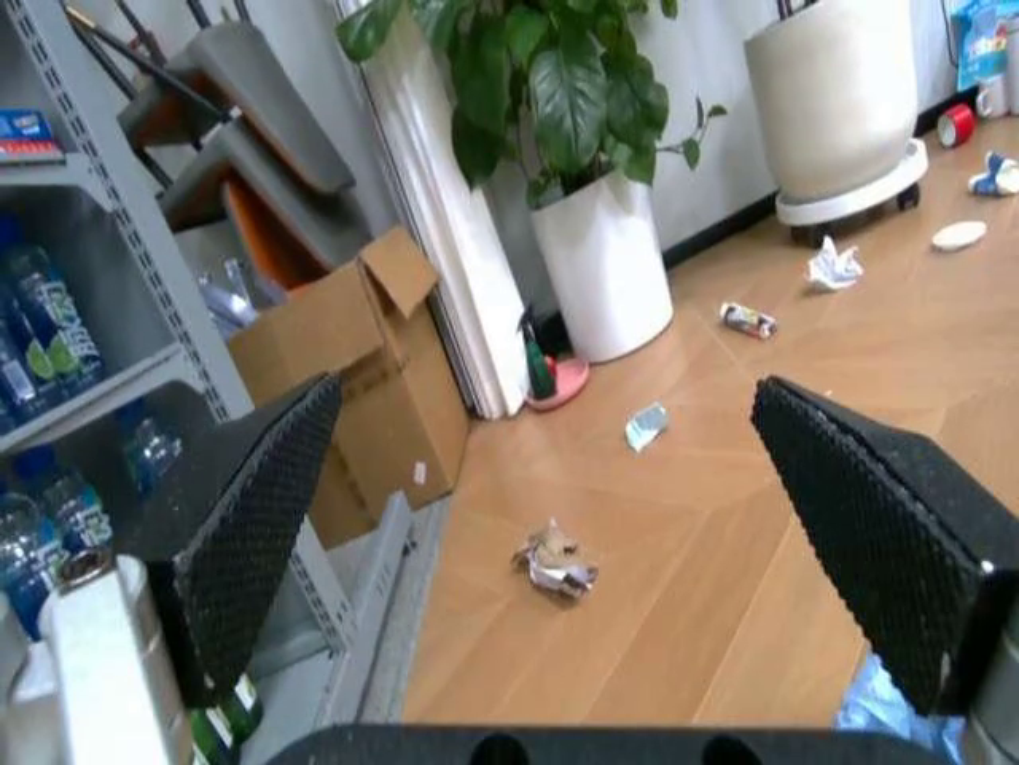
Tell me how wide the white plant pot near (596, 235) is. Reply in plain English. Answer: The physical width of the white plant pot near (596, 235) comes out to 0.33 m.
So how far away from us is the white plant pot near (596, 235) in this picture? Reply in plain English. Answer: Looking through the camera, the white plant pot near (596, 235) is about 1.46 m away.
